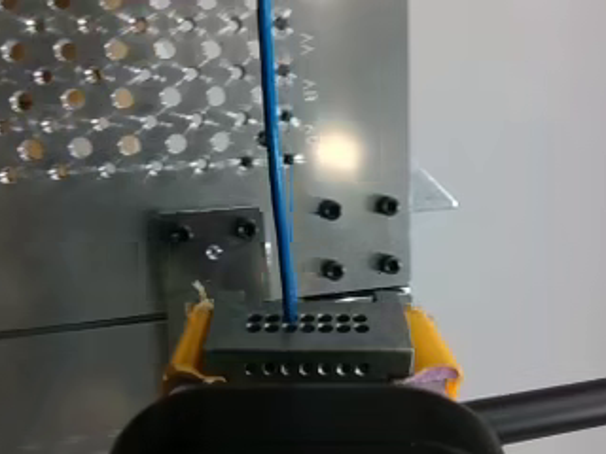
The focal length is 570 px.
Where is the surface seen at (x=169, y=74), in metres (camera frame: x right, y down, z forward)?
(-0.058, -0.066, 0.249)

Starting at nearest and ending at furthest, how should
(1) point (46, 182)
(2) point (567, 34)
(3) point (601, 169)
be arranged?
(1) point (46, 182), (2) point (567, 34), (3) point (601, 169)

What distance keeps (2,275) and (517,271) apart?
0.272 m

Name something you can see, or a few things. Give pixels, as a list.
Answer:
- blue cable (273, 142)
- connector (307, 341)

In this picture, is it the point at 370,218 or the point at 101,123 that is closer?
the point at 101,123

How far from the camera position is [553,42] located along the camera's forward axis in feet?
1.024

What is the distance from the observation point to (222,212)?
0.260 meters

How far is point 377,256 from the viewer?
28.6 centimetres

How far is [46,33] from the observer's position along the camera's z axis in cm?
23.5

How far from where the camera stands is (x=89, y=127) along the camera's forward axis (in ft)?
0.802

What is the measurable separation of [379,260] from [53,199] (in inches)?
6.05

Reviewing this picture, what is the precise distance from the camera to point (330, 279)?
11.05 inches

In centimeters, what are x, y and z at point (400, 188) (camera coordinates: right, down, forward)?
(4.8, -1.9, 28.3)

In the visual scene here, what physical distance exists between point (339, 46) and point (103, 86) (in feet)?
0.348

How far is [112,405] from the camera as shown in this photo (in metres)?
0.267

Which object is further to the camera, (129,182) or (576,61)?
(576,61)

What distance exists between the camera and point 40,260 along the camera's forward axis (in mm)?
248

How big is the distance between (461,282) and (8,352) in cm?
23.7
